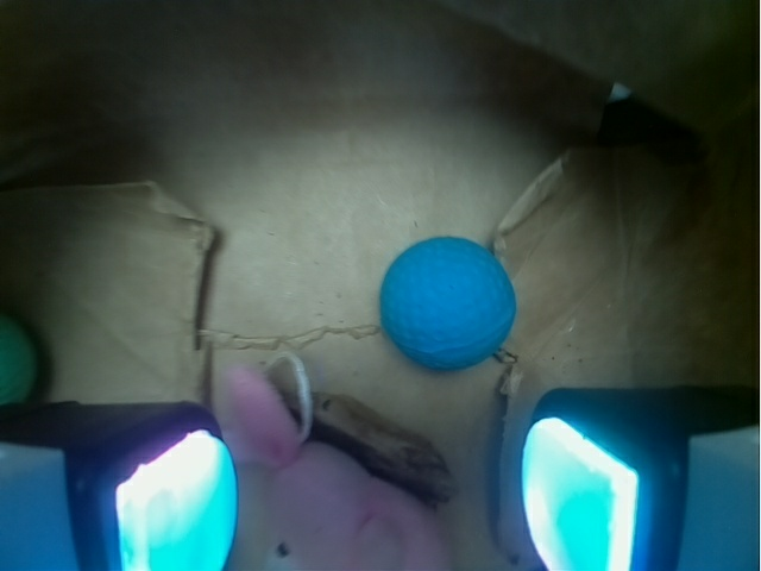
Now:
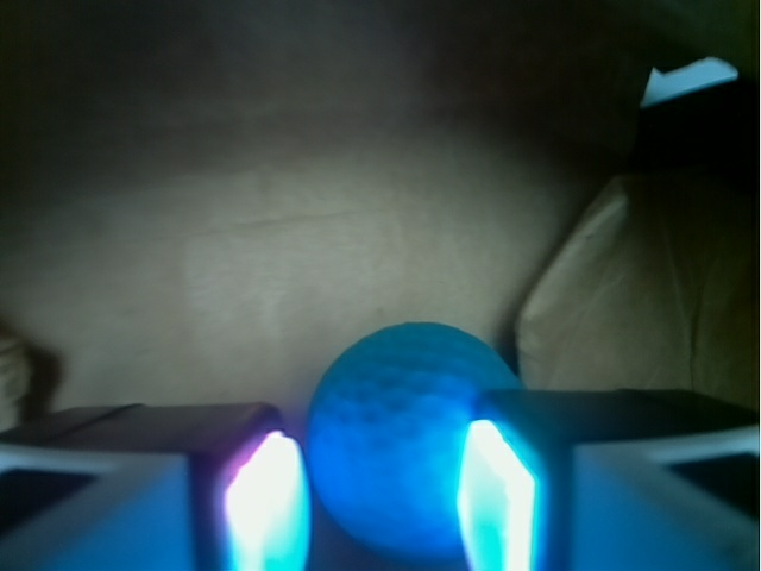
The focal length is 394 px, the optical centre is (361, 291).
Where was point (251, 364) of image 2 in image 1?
[335, 247]
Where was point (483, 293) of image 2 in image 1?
[482, 218]
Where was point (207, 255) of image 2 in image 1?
[314, 179]
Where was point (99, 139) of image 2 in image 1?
[257, 104]
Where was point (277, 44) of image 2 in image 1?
[368, 54]
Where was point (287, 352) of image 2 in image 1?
[356, 242]
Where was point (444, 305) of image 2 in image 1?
[456, 223]
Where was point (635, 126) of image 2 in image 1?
[601, 114]
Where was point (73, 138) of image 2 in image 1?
[242, 102]
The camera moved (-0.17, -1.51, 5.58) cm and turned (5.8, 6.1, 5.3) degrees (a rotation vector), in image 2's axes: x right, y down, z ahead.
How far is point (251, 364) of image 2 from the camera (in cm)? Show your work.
Same point in image 1: (335, 247)
Lens distortion: small
With the camera's turn undone = (335, 247) rotated by (-5.8, -6.1, -5.3) degrees = (291, 291)
Disparity in y = 291 − 364 = -73 px
Pixels from centre = 291 − 291 = 0 px
Depth = (focal length × move down − pixels from centre × move ahead) ÷ disparity = (394 × (-1.51) − 0 × 5.58) ÷ (-73) = (-594.94 − 0) ÷ (-73) = -594.94 ÷ (-73) = 8.1 cm
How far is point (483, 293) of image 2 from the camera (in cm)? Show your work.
Same point in image 1: (482, 218)
Lens distortion: small
With the camera's turn undone = (482, 218) rotated by (-5.8, -6.1, -5.3) degrees = (431, 251)
Disparity in x = 431 − 483 = -52 px
Pixels from centre = 431 − 361 = 70 px
Depth = (focal length × move right − pixels from centre × move ahead) ÷ disparity = (394 × (-0.17) − 70 × 5.58) ÷ (-52) = (-66.98 − 390.6) ÷ (-52) = -457.58 ÷ (-52) = 8.8 cm
